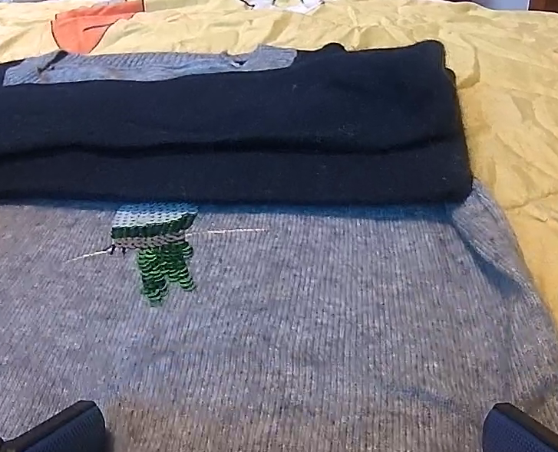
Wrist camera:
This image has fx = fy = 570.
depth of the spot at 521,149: 11.1 in
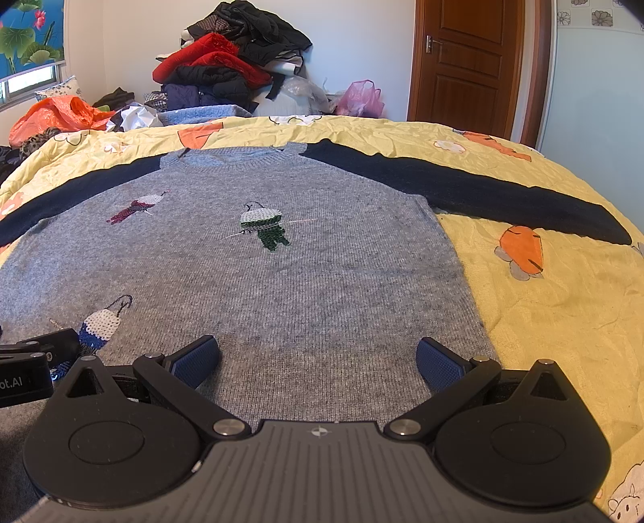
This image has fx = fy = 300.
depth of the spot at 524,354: 5.5 in
